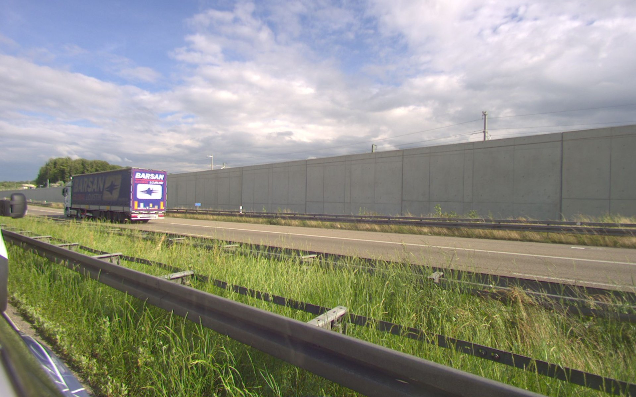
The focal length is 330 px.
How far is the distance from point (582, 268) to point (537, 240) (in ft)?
24.5

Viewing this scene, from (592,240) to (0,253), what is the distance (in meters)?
18.3

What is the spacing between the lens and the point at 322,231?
20620mm

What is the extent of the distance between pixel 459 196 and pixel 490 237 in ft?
24.5

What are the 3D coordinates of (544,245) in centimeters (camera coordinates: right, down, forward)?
(947, 191, 1352)

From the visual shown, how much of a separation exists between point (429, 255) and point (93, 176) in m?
29.3

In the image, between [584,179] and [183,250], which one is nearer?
[183,250]

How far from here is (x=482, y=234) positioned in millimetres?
16444

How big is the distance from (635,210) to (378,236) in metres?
13.6

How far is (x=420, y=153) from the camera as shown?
81.8 ft

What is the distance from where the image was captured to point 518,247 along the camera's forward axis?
12.5m

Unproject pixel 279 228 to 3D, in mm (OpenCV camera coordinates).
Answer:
(-2298, 2056, 22368)

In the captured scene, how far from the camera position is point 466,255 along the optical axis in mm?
10240

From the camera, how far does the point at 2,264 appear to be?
13.2 ft

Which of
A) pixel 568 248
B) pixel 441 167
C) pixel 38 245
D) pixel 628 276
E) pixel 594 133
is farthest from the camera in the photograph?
pixel 441 167

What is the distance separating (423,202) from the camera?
24709 mm

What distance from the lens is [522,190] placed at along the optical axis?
20.7m

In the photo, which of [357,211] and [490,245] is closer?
[490,245]

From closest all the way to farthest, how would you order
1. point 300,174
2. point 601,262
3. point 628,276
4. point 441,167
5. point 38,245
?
1. point 38,245
2. point 628,276
3. point 601,262
4. point 441,167
5. point 300,174

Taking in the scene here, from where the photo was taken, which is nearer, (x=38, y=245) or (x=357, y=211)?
(x=38, y=245)

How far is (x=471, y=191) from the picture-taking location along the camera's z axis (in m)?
22.6

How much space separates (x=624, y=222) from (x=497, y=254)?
899 cm

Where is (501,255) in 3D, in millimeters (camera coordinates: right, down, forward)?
(5875, 1766, 10304)
